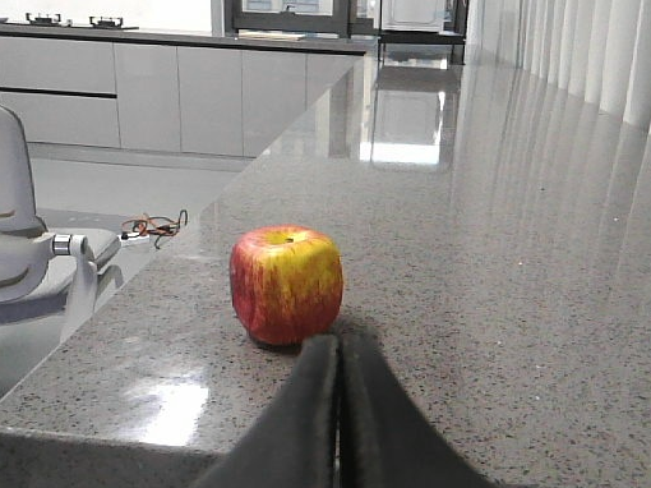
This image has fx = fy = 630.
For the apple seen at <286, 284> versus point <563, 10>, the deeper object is point <563, 10>.
